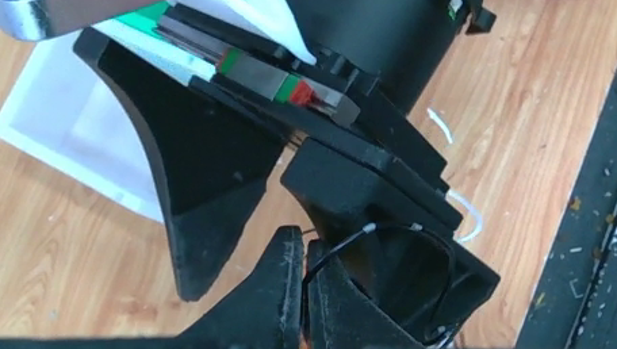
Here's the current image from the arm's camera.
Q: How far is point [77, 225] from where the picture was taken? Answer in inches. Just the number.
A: 20.0
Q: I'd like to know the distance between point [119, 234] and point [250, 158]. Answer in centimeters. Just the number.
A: 29.5
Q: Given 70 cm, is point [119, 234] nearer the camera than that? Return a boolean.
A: true
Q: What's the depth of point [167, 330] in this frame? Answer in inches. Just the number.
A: 18.9
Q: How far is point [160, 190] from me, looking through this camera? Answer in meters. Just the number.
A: 0.225
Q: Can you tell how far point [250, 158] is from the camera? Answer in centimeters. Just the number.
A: 24.6
